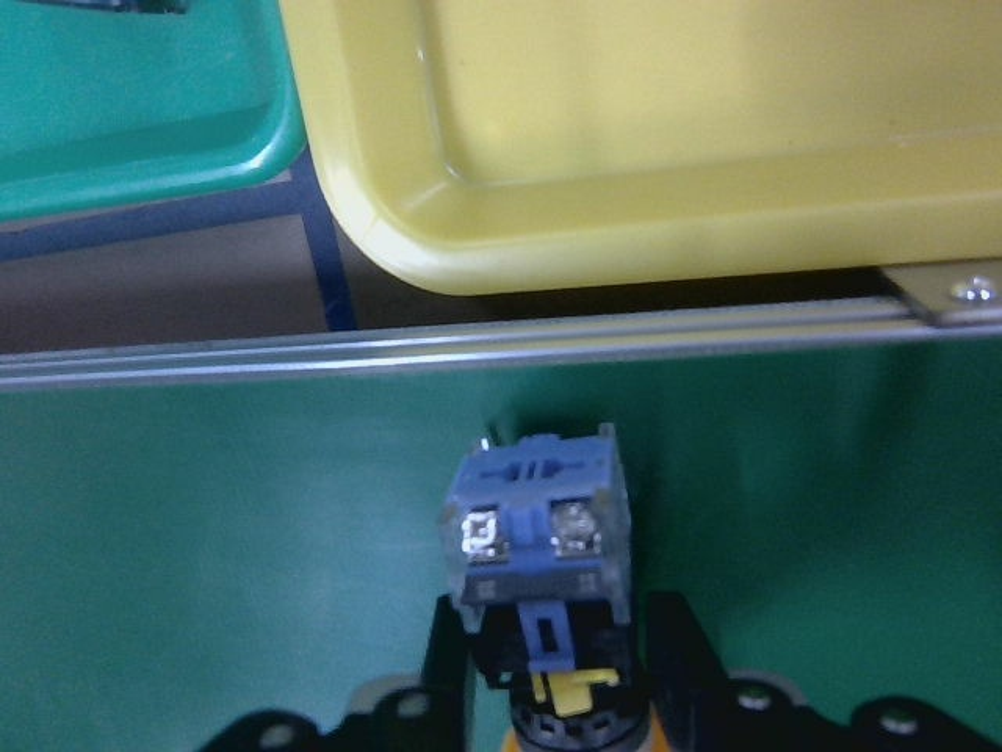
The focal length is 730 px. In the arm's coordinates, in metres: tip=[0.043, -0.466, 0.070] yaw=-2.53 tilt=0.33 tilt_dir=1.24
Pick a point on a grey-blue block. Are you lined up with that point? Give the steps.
Grey-blue block: pixel (539, 525)
Going straight down, the gripper lands at: (557, 638)
Offset right in the image ≈ 0.002 m
Offset up in the image ≈ 0.043 m
Image right, in the arm's axes = (cos(yaw), sin(yaw)) = (cos(-2.53), sin(-2.53)) = (-0.819, -0.574)
Image up, in the arm's axes = (-sin(yaw), cos(yaw)) = (0.574, -0.819)
Move = offset right × image right + offset up × image up = 0.002 × (-0.819, -0.574) + 0.043 × (0.574, -0.819) = (0.023, -0.036) m
Target = tip + move = (0.043, -0.466) + (0.023, -0.036) = (0.066, -0.502) m
Distance to move = √(0.023² + (-0.036)²) = 0.043 m
Lined up (within 0.02 m)? 0.043 ≥ 0.02, so no
